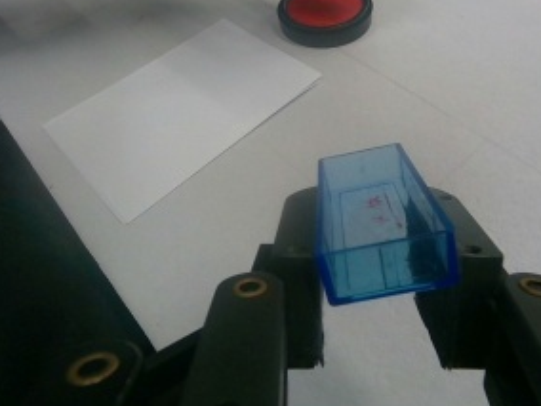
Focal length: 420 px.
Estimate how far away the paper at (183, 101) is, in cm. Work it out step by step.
Physical size ≈ 14.8 cm
Edges: (84, 176), (262, 42)
Size in pixels = sqrt((262 - 84)^2 + (176 - 42)^2) = 223 px
Distance = focal length * physical size / size in pixels = 420 * 14.8 / 223 = 27.9 cm
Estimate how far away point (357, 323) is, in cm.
18.4
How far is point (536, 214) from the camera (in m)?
0.210
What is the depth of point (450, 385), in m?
0.167
